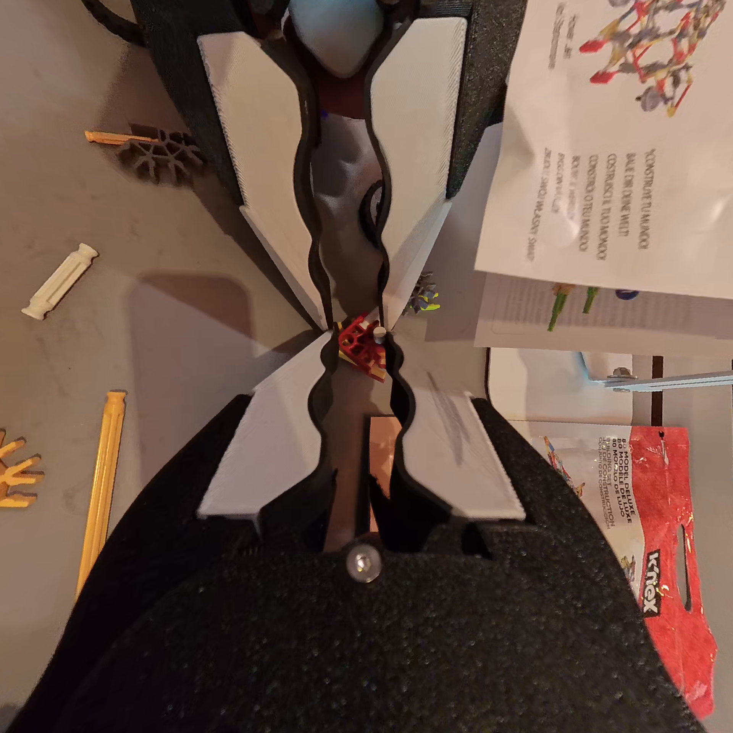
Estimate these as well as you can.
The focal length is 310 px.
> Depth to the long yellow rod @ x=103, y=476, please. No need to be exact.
~5 in.
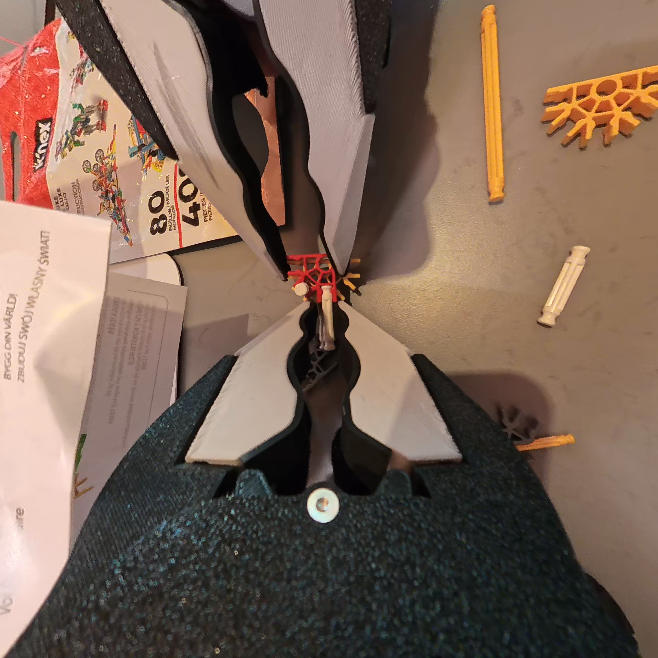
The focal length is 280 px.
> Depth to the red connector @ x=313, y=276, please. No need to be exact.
~5 in.
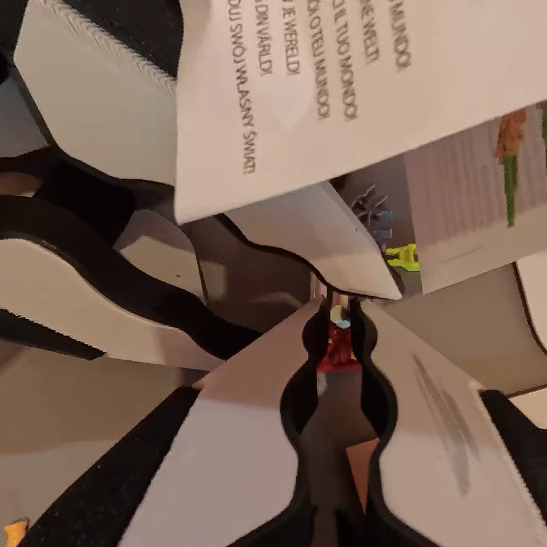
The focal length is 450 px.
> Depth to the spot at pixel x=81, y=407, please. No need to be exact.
~7 in.
